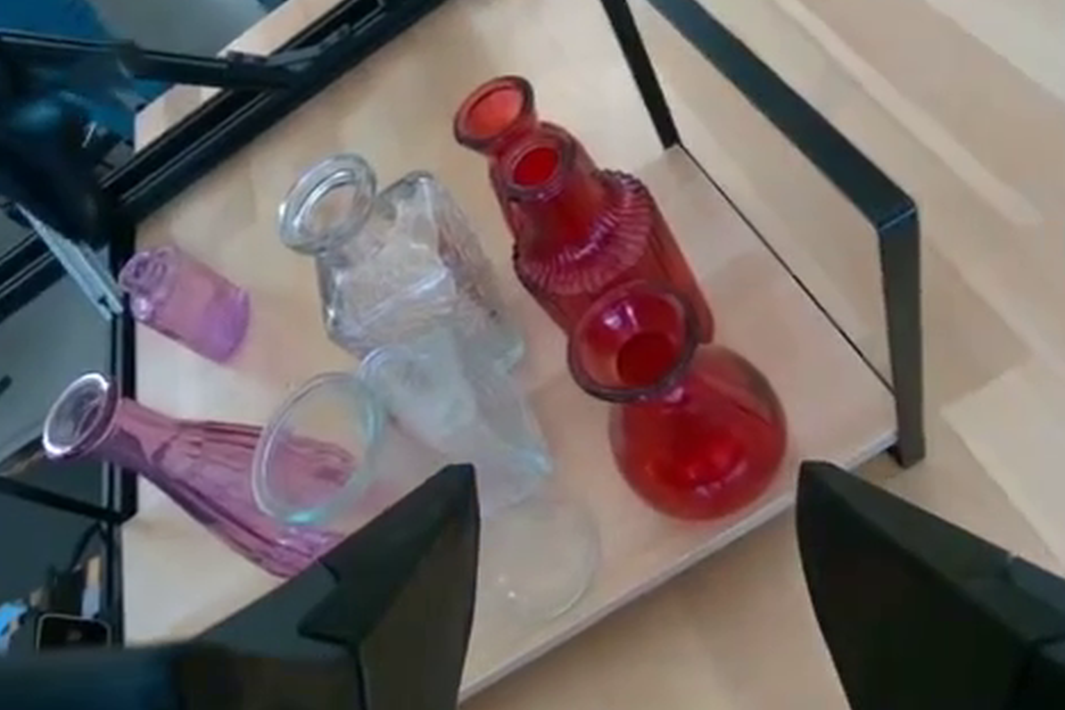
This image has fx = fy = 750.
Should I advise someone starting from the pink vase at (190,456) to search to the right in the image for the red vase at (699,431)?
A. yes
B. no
A
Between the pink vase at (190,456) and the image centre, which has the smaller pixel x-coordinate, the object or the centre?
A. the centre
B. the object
B
